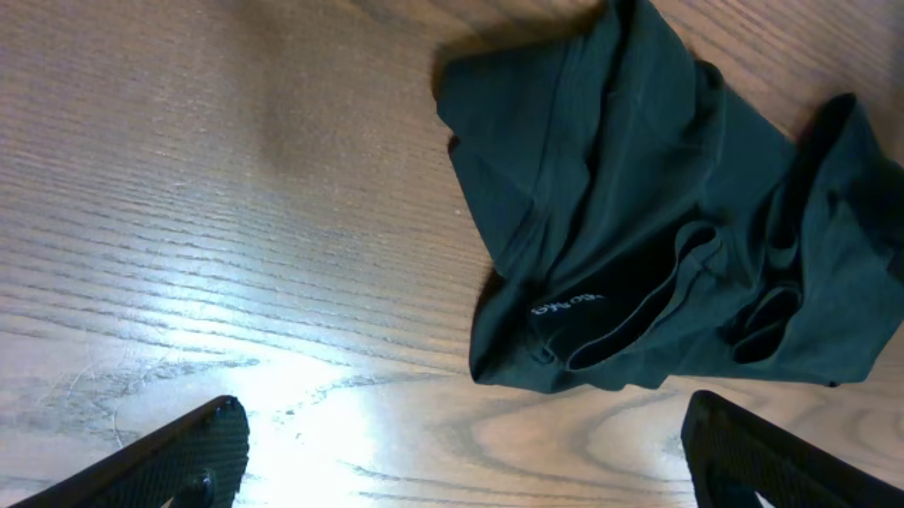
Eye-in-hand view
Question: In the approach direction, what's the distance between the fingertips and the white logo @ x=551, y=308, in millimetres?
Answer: 168mm

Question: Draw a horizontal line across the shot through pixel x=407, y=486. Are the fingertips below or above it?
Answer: above

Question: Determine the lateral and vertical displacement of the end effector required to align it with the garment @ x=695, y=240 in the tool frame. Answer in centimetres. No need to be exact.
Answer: right 16cm / down 5cm

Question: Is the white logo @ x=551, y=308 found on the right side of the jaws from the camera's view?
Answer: yep

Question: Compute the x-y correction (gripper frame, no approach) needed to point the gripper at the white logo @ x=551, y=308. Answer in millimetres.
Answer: right 59mm / down 82mm

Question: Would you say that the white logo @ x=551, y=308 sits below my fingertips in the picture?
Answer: nope

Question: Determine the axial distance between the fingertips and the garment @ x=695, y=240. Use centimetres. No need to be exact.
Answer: 20cm

